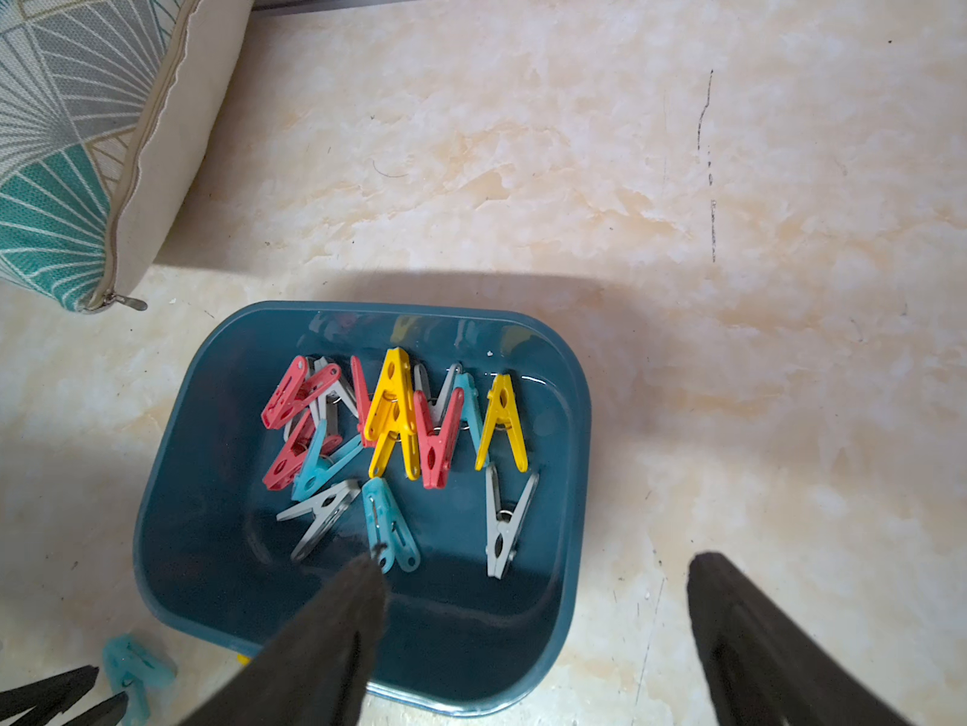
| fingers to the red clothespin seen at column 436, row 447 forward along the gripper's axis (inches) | 5.0 |
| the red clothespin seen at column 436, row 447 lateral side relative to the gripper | left |
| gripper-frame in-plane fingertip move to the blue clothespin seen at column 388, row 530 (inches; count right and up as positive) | (-3.3, -4.0) |
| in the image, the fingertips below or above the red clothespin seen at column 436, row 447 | below |
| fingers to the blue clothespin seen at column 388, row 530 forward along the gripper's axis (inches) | 4.2 |
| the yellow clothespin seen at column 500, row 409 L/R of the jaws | left |
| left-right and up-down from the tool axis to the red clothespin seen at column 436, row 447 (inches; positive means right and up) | (-2.2, -2.4) |
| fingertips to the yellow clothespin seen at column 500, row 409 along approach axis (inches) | 5.6 |
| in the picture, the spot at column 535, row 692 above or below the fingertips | below |
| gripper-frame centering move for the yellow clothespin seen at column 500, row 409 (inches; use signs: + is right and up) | (-0.7, -1.9) |
